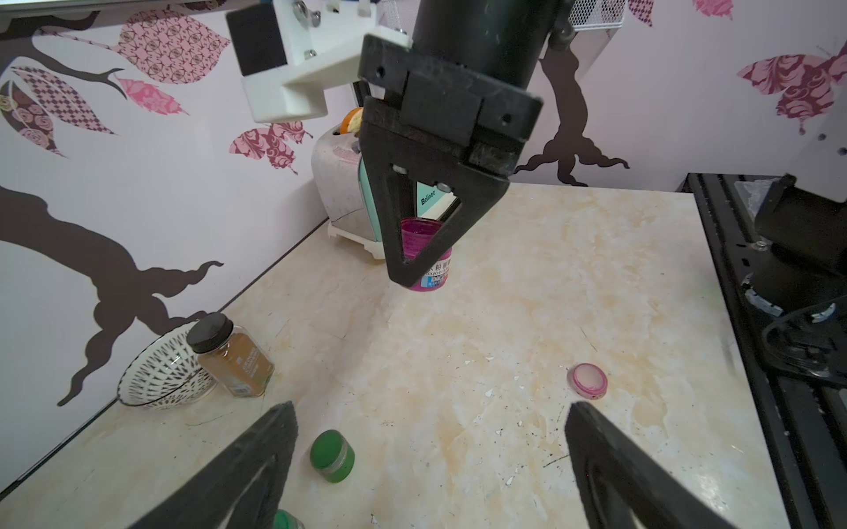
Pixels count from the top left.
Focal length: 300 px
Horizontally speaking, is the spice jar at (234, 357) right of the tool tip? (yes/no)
no

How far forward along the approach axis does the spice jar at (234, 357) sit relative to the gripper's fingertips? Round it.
around 7 inches

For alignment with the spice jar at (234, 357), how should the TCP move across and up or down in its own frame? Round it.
left by 9 inches, down by 6 inches

